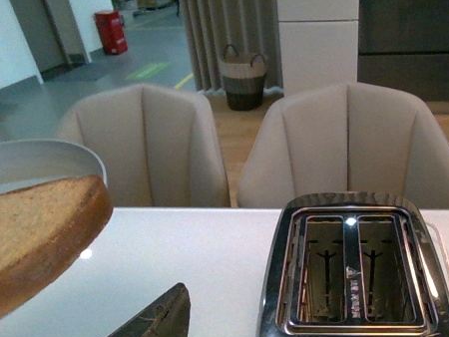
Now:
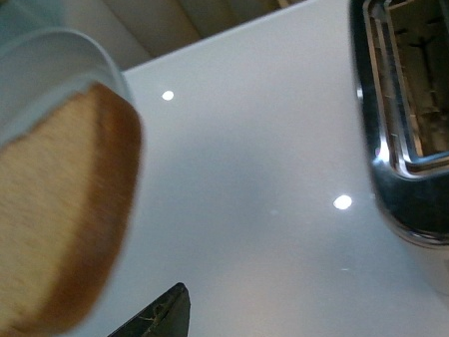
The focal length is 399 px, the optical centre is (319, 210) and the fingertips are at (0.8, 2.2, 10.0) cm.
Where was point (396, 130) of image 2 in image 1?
[288, 299]
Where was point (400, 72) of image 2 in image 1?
[303, 262]
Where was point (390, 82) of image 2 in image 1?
[294, 266]
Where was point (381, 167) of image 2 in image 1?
[269, 320]
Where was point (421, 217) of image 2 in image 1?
out of view
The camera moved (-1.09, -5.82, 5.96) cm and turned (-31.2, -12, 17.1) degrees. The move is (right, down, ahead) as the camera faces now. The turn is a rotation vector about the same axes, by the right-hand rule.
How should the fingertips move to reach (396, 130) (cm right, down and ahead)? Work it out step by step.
Match in image 1: (288, 299)
Lens distortion: small
With the camera's turn undone = (288, 299) rotated by (31.2, 12, -17.1) degrees = (368, 70)
Disparity in y = 70 - 130 = -60 px
Pixels from centre = 70 - 210 = -140 px
Depth = (focal length * move down - pixels from centre * move ahead) / disparity = (399 * (-5.82) - (-140) * 5.96) / (-60) = (-2322.18 - (-834.4)) / (-60) = -1487.78 / (-60) = 24.8 cm
Right of the camera = (x - centre x) * depth / focal length = (396 - 319) * 24.8 / 399 = 4.8 cm
Down from the camera = (y - centre y) * depth / focal length = (130 - 210) * 24.8 / 399 = -5.0 cm
From the fingertips = (right, down, depth) - fingertips = (4.8, -5.0, 24.8) - (0.8, 2.2, 10.0) = (4.0, -7.2, 14.8) cm
Would closing now pinch that exact spot? no
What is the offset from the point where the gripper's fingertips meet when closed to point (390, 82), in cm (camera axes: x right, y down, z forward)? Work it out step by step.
Match in image 1: (294, 266)
Lens distortion: small
With the camera's turn undone = (294, 266) rotated by (31.2, 12, -17.1) degrees = (364, 33)
Disparity in y = 33 - 82 = -49 px
Pixels from centre = 33 - 210 = -177 px
Depth = (focal length * move down - pixels from centre * move ahead) / disparity = (399 * (-5.82) - (-177) * 5.96) / (-49) = (-2322.18 - (-1054.92)) / (-49) = -1267.26 / (-49) = 25.9 cm
Right of the camera = (x - centre x) * depth / focal length = (390 - 319) * 25.9 / 399 = 4.6 cm
Down from the camera = (y - centre y) * depth / focal length = (82 - 210) * 25.9 / 399 = -8.3 cm
From the fingertips = (right, down, depth) - fingertips = (4.6, -8.3, 25.9) - (0.8, 2.2, 10.0) = (3.8, -10.5, 15.9) cm
Would closing now pinch that exact spot? no
